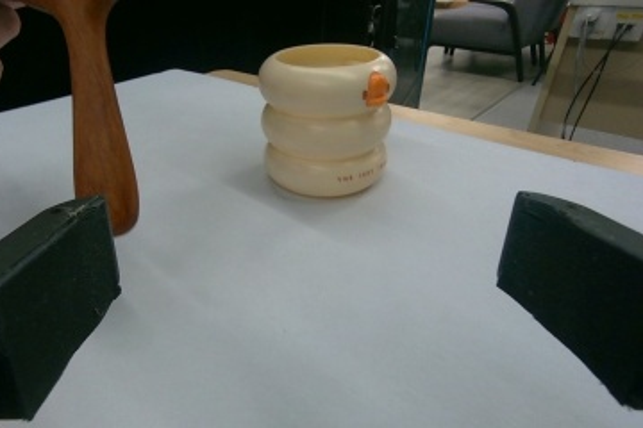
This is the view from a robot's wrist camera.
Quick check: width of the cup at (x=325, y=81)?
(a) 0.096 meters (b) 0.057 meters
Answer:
a
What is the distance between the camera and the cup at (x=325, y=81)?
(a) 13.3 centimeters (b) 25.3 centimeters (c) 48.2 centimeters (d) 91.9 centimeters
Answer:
b
